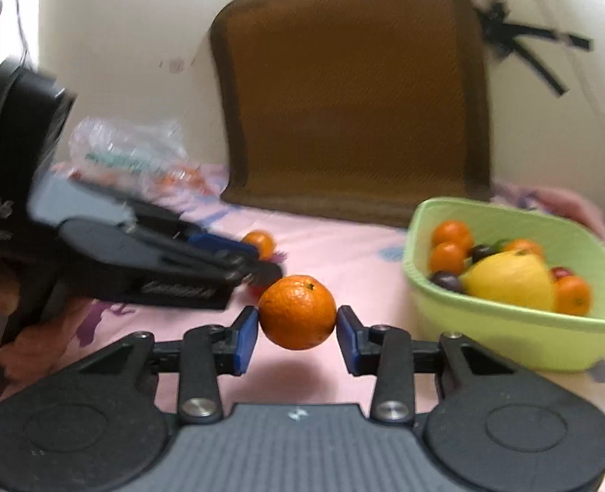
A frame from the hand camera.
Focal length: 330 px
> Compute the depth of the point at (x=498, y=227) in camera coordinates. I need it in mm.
265 millimetres
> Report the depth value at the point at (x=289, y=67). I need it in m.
0.403 metres
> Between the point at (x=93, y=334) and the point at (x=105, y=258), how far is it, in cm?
12.4 centimetres
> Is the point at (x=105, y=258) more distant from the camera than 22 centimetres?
no
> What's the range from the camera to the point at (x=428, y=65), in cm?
33.3 centimetres
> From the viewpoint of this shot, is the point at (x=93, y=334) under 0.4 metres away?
yes
